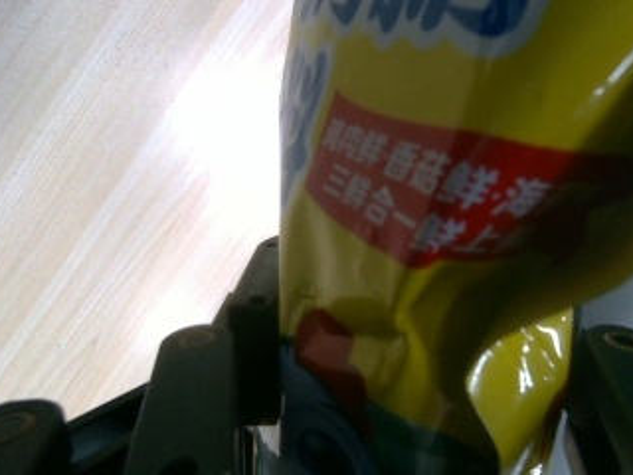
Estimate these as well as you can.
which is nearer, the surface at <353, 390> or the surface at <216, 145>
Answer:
the surface at <353, 390>
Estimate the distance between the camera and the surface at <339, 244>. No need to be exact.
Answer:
6 cm
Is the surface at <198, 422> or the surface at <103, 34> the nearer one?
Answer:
the surface at <198, 422>
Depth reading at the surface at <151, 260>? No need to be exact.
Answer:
30 cm
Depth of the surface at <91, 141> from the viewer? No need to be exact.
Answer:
21 cm
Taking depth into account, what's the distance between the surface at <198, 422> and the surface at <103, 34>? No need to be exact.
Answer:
18 cm
